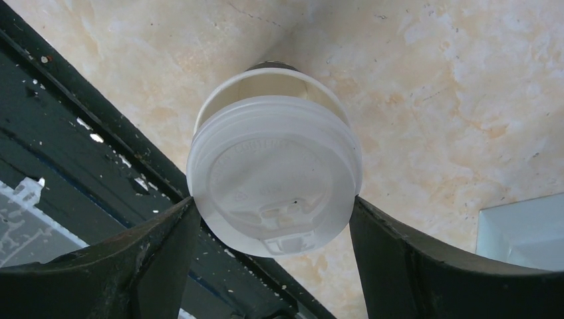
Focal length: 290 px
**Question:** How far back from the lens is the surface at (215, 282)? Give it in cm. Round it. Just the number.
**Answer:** 37

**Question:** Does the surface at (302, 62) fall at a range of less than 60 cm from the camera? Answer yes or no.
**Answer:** yes

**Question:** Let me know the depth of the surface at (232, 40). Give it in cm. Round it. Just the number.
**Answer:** 24

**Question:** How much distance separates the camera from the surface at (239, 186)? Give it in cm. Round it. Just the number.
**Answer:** 13

